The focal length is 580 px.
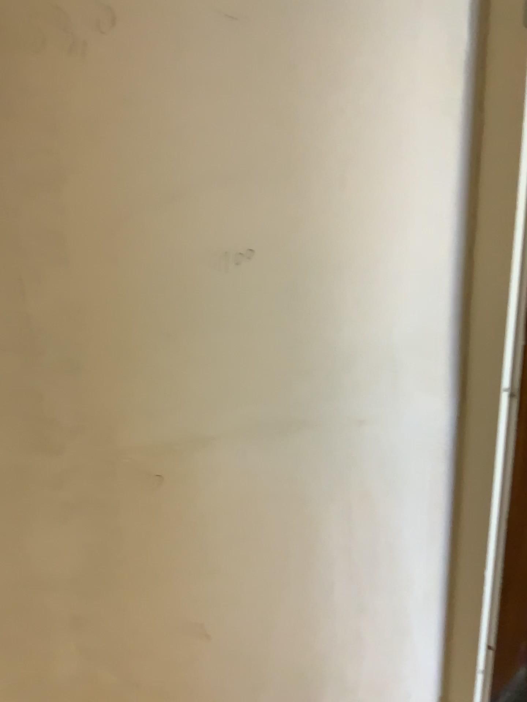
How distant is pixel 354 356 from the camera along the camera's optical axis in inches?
26.9

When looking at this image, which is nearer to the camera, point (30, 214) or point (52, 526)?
point (30, 214)

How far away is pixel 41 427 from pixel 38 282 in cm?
15

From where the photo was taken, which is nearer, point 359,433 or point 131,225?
point 131,225

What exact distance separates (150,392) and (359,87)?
385mm

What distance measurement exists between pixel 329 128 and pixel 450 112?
5.6 inches

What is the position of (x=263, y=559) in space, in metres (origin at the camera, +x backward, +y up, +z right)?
(-0.72, -0.27, 0.00)

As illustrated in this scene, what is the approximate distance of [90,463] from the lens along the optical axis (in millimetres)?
626

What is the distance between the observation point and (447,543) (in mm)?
796

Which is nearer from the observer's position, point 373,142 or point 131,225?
point 131,225

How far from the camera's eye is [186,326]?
62 cm

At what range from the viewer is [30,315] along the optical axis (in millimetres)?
568

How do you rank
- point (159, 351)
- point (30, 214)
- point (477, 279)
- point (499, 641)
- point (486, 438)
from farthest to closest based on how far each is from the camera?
point (499, 641)
point (486, 438)
point (477, 279)
point (159, 351)
point (30, 214)

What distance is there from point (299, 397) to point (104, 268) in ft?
0.85

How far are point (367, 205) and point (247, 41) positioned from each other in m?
0.21

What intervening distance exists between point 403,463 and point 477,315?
0.21m

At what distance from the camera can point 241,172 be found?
23.1 inches

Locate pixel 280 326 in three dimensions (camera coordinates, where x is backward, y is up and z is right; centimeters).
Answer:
(-65, 2, 2)

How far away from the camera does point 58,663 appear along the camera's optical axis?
0.68 meters

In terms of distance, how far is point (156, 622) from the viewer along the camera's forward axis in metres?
0.70

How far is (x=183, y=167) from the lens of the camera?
0.57 m

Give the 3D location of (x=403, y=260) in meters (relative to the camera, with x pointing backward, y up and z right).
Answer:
(-0.67, 0.09, 0.16)

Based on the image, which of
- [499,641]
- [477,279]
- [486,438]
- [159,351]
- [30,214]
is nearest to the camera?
[30,214]
